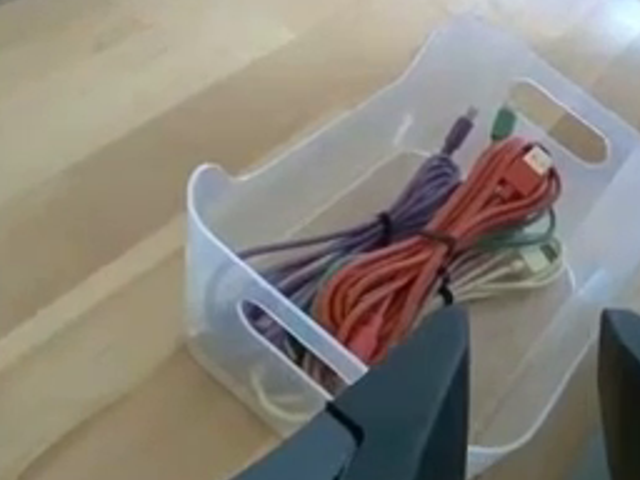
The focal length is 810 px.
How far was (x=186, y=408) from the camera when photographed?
1.005ft

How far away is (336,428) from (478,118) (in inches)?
13.54

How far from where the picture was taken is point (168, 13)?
433 mm

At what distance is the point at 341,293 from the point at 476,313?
3.75 inches

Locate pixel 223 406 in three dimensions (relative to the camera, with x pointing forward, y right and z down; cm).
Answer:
(31.1, -3.4, 6.1)

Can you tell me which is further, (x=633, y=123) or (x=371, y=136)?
(x=633, y=123)

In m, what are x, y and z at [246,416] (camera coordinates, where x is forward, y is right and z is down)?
(0.311, -0.026, 0.065)

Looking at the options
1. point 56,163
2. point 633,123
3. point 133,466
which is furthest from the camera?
point 633,123

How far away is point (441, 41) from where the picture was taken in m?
0.38

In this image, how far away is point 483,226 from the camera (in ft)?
1.13

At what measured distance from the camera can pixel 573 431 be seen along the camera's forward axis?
34.3 centimetres

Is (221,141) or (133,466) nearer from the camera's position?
(133,466)

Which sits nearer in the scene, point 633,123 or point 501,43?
point 501,43

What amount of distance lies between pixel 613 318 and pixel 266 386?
0.716ft

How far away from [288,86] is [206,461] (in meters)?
0.20

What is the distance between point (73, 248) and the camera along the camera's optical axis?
0.33m

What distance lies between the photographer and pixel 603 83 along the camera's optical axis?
516 millimetres

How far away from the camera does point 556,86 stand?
36.9 centimetres

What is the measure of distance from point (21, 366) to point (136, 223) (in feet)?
0.25

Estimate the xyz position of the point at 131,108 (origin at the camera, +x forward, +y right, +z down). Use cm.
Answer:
(38.6, -8.4, -6.0)

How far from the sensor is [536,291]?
384mm

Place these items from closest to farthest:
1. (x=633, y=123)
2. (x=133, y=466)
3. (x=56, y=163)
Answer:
1. (x=133, y=466)
2. (x=56, y=163)
3. (x=633, y=123)

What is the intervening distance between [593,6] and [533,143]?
0.26 metres
